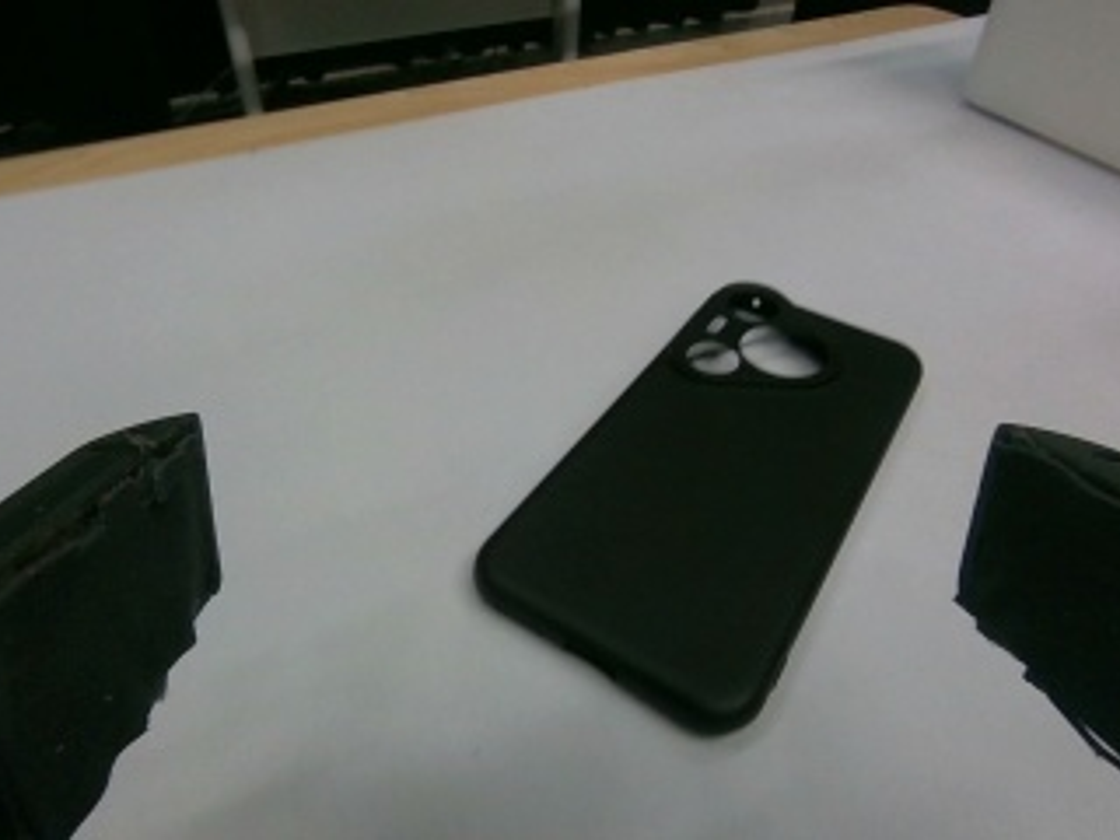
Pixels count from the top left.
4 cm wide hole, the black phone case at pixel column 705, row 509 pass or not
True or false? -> false
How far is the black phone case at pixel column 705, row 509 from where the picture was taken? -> Approximately 20.7 cm.
